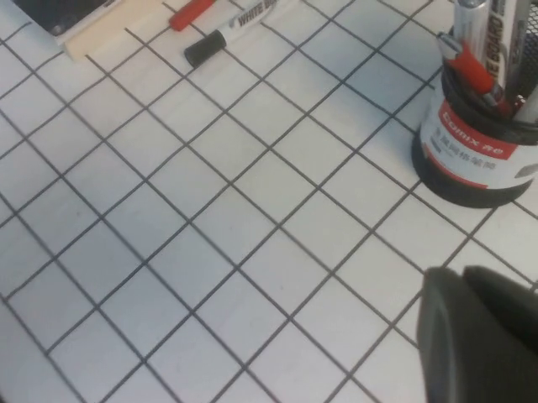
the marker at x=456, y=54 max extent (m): 0.060
